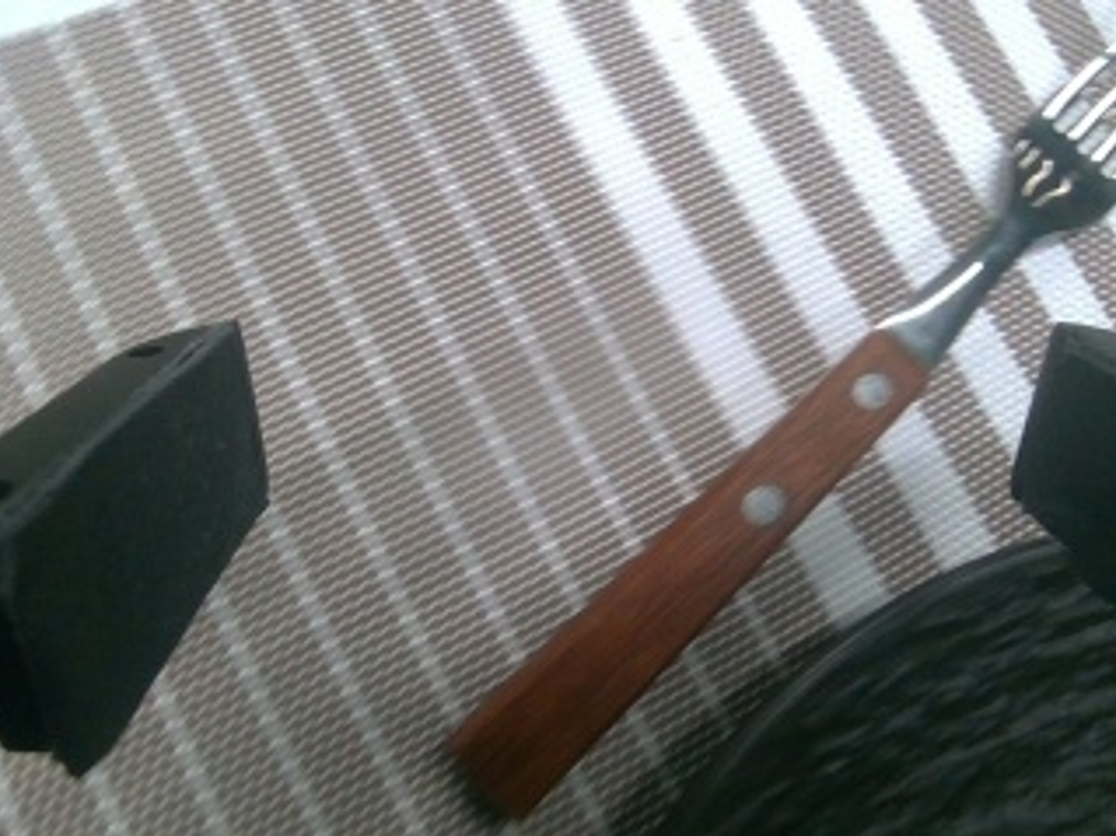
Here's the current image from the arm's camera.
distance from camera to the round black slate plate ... 4 inches
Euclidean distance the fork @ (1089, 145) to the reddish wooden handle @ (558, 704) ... 6 inches
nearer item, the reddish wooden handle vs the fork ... The reddish wooden handle
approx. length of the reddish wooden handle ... 4 inches
